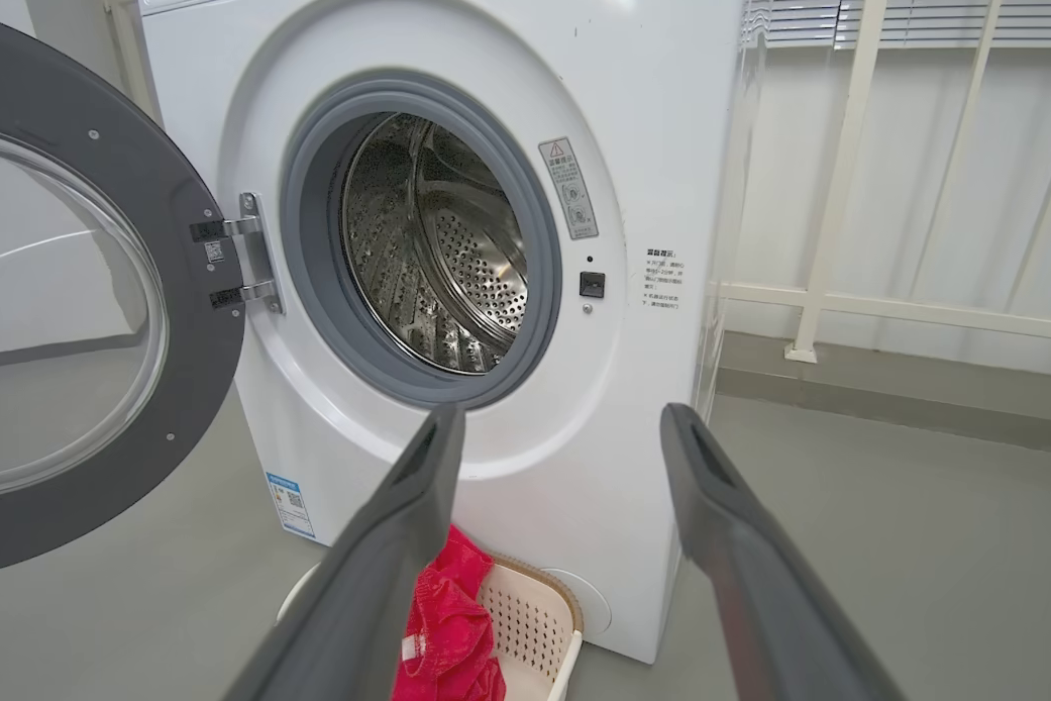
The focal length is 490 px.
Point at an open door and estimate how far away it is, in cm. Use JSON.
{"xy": [194, 377], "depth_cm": 58.3}
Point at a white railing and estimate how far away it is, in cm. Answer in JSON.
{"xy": [960, 312], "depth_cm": 120.4}
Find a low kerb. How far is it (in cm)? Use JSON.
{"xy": [912, 407], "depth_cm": 118.4}
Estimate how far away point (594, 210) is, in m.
0.448
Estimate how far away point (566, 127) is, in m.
0.428
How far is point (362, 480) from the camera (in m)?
0.706
